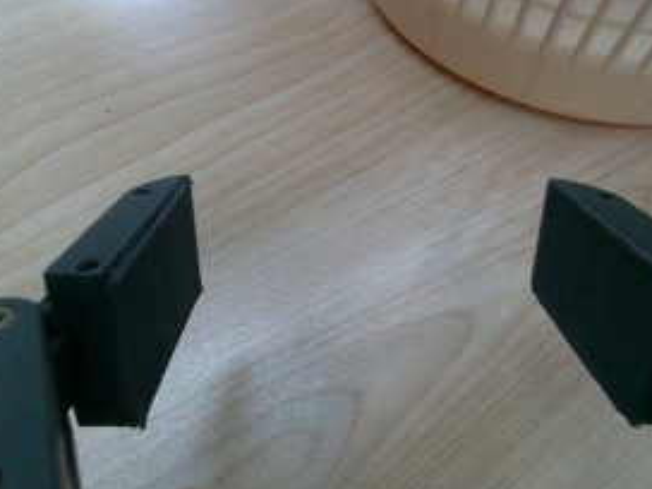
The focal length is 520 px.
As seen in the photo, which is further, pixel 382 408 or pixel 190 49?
pixel 190 49

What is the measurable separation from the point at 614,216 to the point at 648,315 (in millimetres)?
19

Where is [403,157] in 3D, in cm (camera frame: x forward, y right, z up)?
(16.9, 2.5, 2.9)

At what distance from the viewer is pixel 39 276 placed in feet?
0.470

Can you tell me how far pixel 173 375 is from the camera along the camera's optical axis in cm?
13.1

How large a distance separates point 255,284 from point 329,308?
2.2 centimetres

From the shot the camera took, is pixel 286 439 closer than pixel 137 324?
No

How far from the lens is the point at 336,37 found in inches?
7.82

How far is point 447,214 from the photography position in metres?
0.157

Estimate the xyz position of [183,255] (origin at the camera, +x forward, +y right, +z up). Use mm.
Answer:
(102, -28, -2)

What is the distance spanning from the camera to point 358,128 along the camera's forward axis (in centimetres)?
17.5

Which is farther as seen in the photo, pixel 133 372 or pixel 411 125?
pixel 411 125

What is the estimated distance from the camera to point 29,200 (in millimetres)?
156

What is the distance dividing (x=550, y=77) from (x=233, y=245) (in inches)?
4.42

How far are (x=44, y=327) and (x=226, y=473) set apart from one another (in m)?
0.064

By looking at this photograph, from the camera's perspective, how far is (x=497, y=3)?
0.150 m

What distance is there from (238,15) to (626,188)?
0.155 metres

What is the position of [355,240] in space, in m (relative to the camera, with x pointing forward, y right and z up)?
(0.152, 0.009, 0.001)

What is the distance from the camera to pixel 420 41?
186 millimetres

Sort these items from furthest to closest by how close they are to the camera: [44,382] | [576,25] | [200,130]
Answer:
[200,130] → [576,25] → [44,382]

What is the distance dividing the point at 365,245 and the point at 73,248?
0.088 meters

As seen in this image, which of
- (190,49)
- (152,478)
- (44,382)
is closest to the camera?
(44,382)

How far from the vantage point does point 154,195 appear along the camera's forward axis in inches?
3.84
